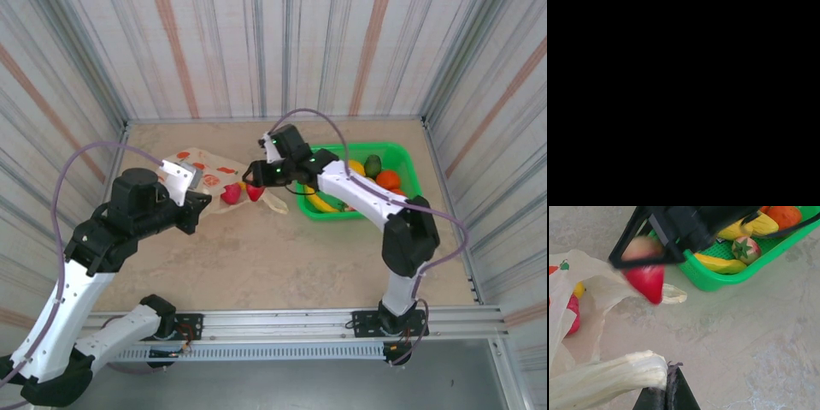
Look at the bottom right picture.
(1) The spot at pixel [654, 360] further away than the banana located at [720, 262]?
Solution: no
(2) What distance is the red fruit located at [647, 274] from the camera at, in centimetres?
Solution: 26.2 centimetres
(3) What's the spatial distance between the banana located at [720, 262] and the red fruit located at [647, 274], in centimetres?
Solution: 27.4 centimetres
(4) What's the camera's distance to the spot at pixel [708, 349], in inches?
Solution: 18.1 inches
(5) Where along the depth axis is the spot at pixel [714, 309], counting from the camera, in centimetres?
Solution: 49.9 centimetres
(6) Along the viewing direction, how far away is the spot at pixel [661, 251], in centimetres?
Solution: 23.6 centimetres
